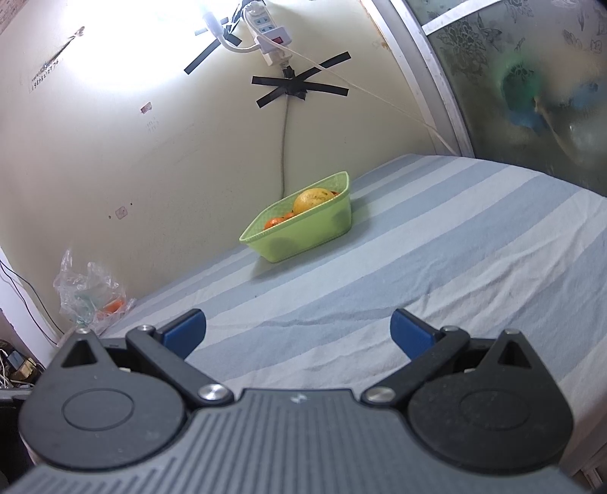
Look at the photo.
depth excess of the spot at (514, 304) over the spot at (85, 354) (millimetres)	81
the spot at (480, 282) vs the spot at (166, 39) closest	spot at (480, 282)
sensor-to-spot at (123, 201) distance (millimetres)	587
